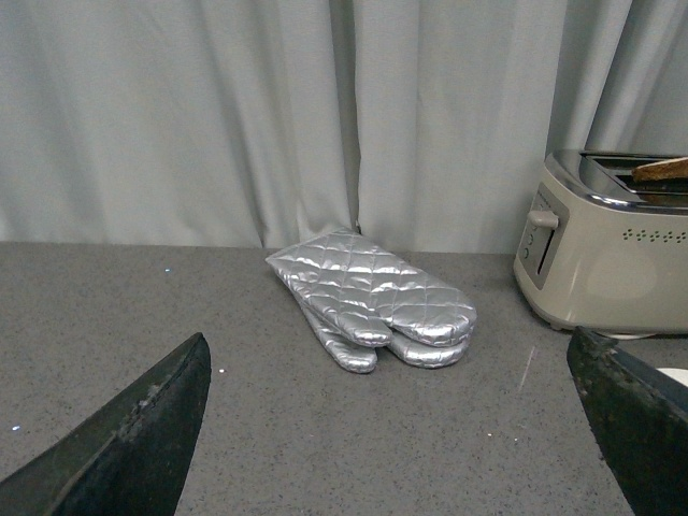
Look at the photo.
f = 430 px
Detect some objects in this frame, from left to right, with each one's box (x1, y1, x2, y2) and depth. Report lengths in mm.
1. white curtain: [0, 0, 688, 253], 583 mm
2. silver oven mitt: [267, 229, 476, 370], 540 mm
3. beige toaster: [514, 149, 688, 335], 455 mm
4. bread slice: [632, 157, 688, 182], 474 mm

